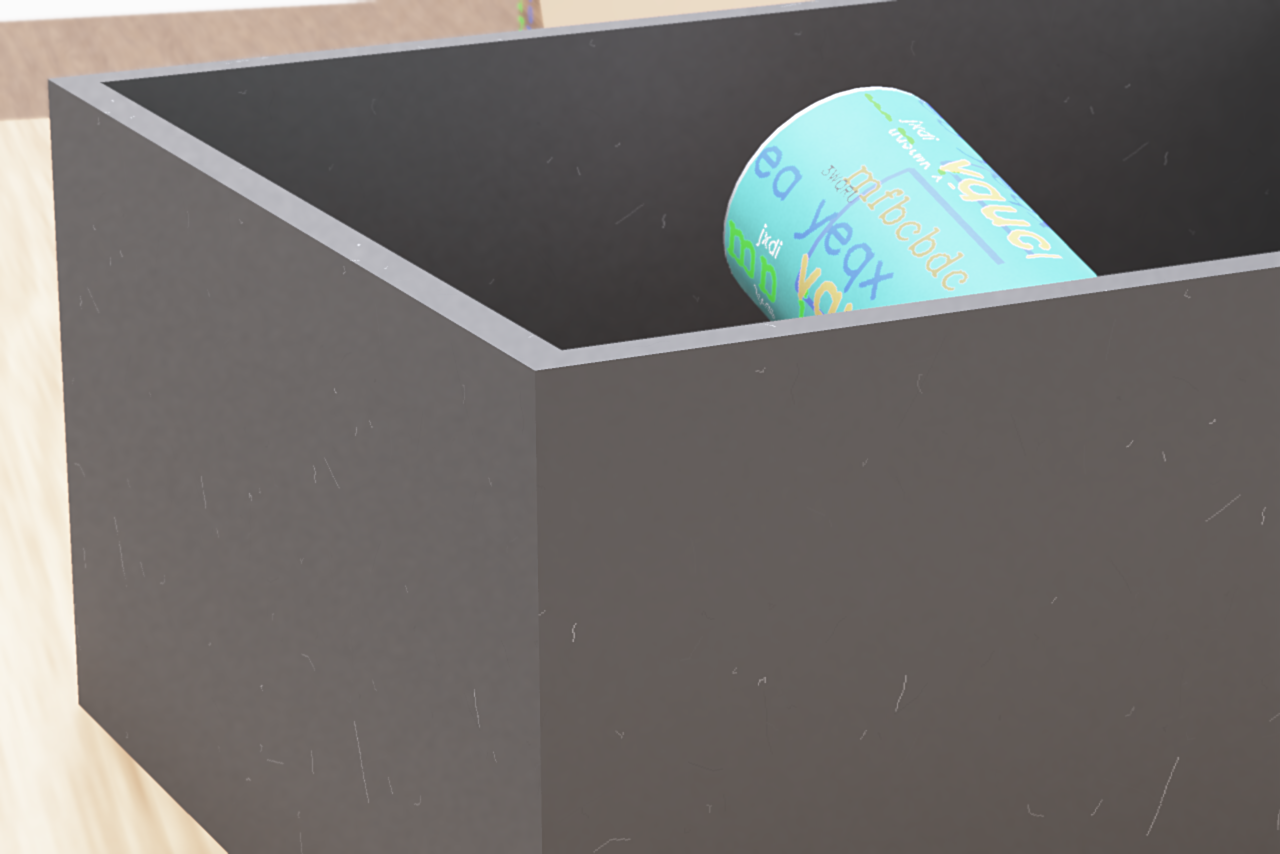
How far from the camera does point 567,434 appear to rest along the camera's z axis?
80.1 cm

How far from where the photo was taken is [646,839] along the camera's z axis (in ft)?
2.735

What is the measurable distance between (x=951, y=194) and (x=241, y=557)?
0.191 meters

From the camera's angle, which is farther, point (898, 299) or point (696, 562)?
point (898, 299)

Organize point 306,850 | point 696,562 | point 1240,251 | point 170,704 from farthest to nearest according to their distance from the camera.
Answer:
point 1240,251 → point 170,704 → point 306,850 → point 696,562

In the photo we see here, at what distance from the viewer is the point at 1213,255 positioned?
3.982 ft

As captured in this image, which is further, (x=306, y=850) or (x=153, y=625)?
(x=153, y=625)

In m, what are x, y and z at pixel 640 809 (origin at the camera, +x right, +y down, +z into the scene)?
(0.000, 0.077, 0.831)

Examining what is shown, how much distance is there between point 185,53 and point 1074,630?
4.571 meters

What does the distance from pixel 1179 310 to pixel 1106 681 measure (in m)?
0.081

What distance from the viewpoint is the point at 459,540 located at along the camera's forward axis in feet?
2.760

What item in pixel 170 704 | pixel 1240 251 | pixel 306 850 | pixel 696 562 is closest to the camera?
pixel 696 562

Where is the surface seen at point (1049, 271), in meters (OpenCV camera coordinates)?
(0.096, -0.037, 0.974)

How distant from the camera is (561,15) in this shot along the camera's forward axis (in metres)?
1.556

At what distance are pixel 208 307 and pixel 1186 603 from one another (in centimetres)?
24.2

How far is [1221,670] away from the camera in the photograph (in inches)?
34.91

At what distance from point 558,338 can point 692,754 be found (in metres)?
0.308

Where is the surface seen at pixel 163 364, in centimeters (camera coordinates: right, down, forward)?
(-11.5, -1.5, 99.9)

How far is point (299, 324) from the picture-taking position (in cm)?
90.9

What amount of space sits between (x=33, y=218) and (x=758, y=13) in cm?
55.7

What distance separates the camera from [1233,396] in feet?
2.851

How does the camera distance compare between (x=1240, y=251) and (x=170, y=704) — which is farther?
(x=1240, y=251)

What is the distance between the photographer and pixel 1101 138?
3.890 feet
